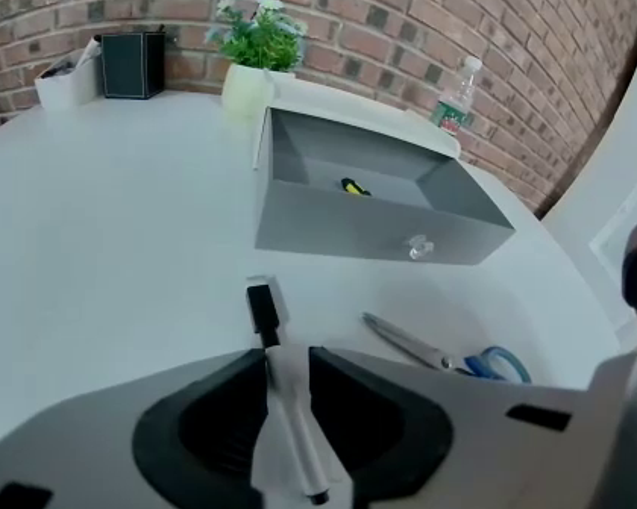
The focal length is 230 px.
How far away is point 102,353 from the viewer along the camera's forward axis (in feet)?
0.254

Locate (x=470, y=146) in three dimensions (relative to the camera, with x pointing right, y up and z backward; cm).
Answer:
(47.0, 31.4, -59.8)

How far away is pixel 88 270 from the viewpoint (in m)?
0.096

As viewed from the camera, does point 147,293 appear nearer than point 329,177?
Yes

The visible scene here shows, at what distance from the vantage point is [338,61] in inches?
14.94

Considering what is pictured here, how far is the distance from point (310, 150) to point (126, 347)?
23.9 cm

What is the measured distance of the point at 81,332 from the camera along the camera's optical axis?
0.253 feet

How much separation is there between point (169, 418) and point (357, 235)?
0.457ft

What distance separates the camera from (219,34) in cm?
23.0

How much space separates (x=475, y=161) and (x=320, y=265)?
2.496ft

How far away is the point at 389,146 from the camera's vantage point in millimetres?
248

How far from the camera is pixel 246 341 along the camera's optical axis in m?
0.112

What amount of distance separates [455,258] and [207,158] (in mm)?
271

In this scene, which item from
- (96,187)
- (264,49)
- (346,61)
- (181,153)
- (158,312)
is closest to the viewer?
(158,312)

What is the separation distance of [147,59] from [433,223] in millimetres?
464

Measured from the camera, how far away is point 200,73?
13.14 inches

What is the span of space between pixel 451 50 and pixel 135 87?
0.663 m

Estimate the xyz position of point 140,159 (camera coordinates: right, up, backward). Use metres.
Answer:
(-0.175, 0.093, -0.174)

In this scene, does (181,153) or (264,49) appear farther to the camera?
(264,49)

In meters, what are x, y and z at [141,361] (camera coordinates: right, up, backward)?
(-0.081, -0.053, -0.085)

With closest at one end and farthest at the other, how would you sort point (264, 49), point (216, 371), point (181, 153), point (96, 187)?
1. point (216, 371)
2. point (96, 187)
3. point (181, 153)
4. point (264, 49)

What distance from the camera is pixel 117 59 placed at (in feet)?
0.676

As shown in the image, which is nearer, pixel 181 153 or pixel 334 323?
pixel 334 323
